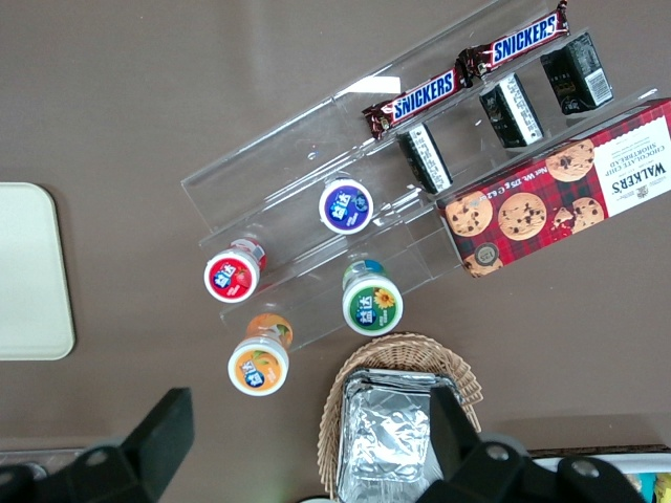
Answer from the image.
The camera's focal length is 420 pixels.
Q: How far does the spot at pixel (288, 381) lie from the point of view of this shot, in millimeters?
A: 634
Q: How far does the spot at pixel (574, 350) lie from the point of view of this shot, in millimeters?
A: 636
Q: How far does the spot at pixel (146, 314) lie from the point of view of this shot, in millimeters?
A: 612
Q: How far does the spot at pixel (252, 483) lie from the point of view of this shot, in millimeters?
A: 670
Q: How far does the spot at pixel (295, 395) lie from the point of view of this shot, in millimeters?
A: 640
